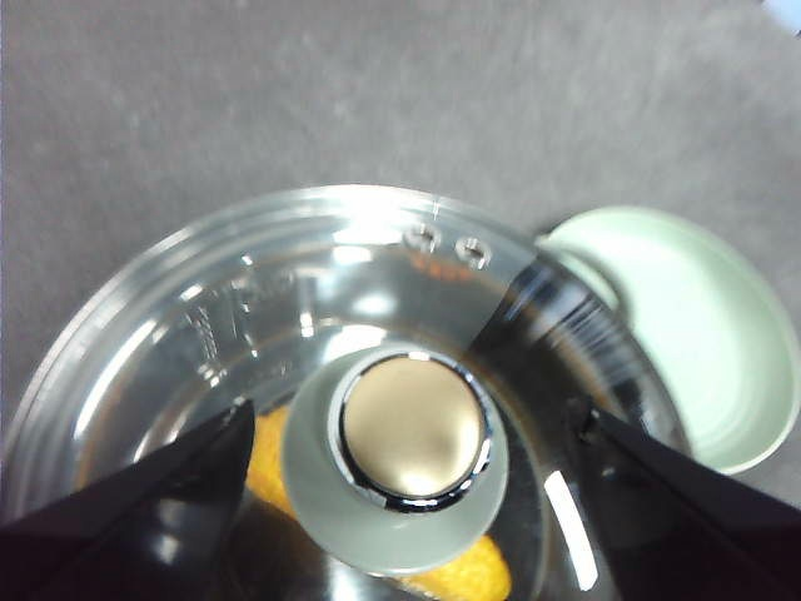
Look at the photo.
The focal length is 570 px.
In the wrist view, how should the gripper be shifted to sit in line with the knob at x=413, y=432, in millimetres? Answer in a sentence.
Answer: Slide 1 mm right and 17 mm down.
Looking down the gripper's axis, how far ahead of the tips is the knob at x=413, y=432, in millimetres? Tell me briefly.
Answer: About 19 mm, forward only.
